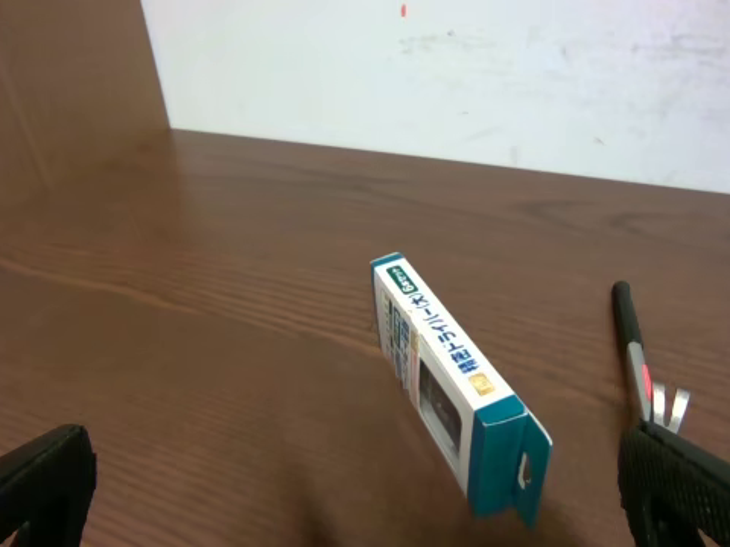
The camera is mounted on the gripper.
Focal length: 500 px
Distance from the surface at (555, 211) to the surface at (592, 518)? I need it in metres. Answer in JSON. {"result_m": 0.333}
What's the distance from my viewpoint to the surface at (639, 154)? I need it in metres. Answer in JSON. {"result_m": 0.541}
Would the surface at (566, 181) be more than 1 m from the camera in this shot? Answer in JSON. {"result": false}
